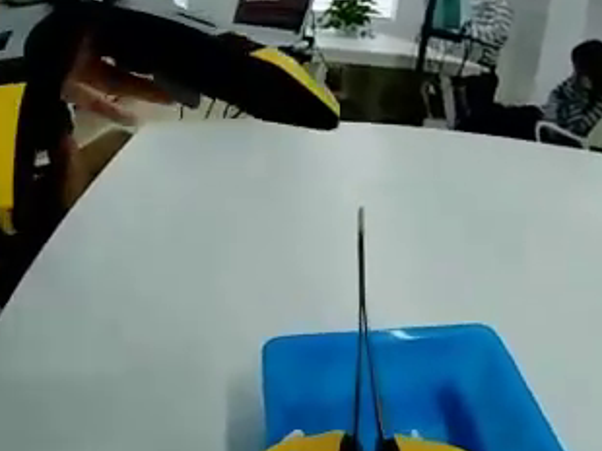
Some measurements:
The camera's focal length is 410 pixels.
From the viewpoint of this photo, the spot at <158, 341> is 25.3 cm away.
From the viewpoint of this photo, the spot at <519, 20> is 371.1 cm away.
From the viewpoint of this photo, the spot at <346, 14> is 282.6 cm away.
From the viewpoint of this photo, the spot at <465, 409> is 20.2 cm away.
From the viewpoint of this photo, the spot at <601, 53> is 147.6 cm away.
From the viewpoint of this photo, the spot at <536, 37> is 377.2 cm away.
